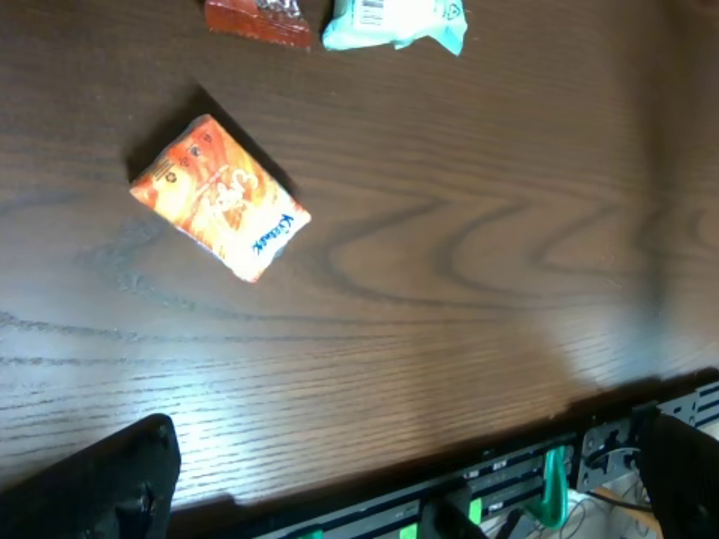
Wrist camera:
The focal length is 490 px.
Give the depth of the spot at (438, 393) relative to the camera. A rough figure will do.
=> about 37 cm
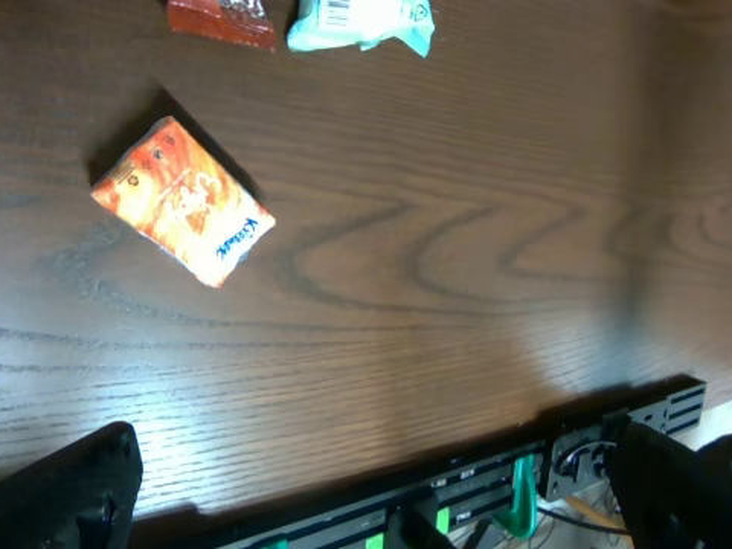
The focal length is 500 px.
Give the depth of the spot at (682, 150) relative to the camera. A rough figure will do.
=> about 52 cm
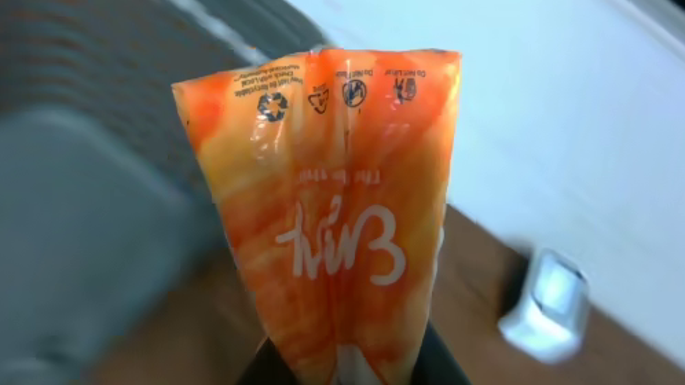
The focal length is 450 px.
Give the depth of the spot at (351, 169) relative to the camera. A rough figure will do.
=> about 7 cm
